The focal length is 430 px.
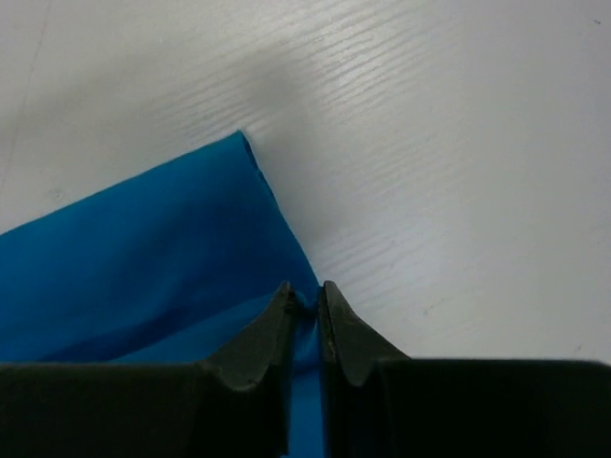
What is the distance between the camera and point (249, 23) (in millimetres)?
162

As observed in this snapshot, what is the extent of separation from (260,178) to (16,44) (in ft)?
0.343

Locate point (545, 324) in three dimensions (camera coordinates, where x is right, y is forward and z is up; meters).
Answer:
(0.119, 0.208, -0.047)

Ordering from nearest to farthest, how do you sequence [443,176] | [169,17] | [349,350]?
[349,350] → [169,17] → [443,176]

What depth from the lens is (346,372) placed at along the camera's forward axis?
0.244 ft

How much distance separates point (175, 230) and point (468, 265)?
0.132m

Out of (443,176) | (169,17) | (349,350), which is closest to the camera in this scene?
(349,350)

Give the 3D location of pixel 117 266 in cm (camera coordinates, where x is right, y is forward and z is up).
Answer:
(-7.7, 17.5, -1.5)

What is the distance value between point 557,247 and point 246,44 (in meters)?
0.166

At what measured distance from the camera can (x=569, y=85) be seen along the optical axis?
17.6 cm

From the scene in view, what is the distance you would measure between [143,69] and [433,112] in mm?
118

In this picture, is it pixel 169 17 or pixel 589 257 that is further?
pixel 589 257

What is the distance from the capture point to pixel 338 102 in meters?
0.172

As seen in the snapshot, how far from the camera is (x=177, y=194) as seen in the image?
169 millimetres

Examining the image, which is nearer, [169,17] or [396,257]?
[169,17]

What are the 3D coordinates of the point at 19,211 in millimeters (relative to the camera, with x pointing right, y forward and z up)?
(-119, 176, 7)

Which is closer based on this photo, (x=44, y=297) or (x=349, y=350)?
(x=349, y=350)

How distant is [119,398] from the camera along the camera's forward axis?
33 millimetres

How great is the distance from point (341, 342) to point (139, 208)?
0.370 ft

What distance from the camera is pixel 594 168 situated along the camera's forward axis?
18.7 cm

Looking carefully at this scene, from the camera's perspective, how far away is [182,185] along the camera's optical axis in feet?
0.555

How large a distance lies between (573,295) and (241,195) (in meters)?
0.166

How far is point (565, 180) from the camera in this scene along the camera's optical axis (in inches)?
7.37
